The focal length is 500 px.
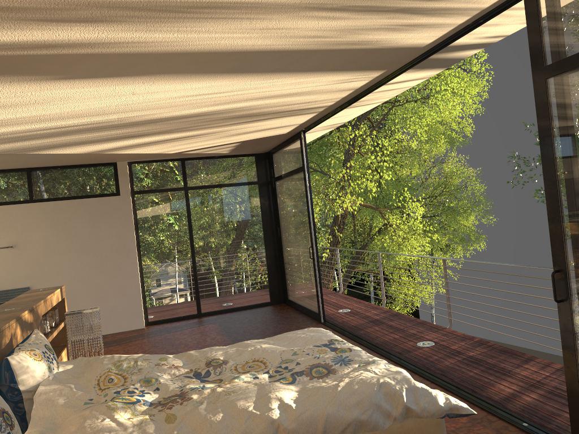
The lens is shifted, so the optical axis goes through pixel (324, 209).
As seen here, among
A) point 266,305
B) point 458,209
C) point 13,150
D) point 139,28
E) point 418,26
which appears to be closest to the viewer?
point 139,28

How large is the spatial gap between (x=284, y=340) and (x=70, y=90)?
202cm

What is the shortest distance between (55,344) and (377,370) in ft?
12.3

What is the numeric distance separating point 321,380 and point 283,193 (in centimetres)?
515

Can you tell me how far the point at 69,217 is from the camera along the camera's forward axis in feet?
23.3

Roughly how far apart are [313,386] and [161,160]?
5.96 m

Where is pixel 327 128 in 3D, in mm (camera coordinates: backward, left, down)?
(-7130, -47, -1156)

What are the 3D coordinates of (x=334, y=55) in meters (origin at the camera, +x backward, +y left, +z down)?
(-2.99, -0.06, -0.92)

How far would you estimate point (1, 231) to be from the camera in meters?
6.82

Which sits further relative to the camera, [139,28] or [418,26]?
[418,26]

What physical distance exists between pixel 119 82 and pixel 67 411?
1600mm

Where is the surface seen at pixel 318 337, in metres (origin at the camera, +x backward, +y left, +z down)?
(-3.35, 0.04, 0.86)

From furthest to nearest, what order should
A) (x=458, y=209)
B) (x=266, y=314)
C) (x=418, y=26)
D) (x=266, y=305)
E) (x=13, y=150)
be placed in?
(x=458, y=209), (x=266, y=305), (x=266, y=314), (x=13, y=150), (x=418, y=26)

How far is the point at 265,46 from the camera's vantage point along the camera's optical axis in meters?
2.46

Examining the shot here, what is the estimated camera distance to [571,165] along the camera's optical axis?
2463mm

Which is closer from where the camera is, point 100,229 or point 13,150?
point 13,150

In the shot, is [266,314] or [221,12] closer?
[221,12]

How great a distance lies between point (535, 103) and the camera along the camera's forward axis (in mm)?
2632

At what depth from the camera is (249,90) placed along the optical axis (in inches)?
132

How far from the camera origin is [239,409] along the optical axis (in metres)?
2.19

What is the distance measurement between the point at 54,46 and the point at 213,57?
764 mm

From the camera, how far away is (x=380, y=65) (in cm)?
364

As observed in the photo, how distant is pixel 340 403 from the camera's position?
220cm
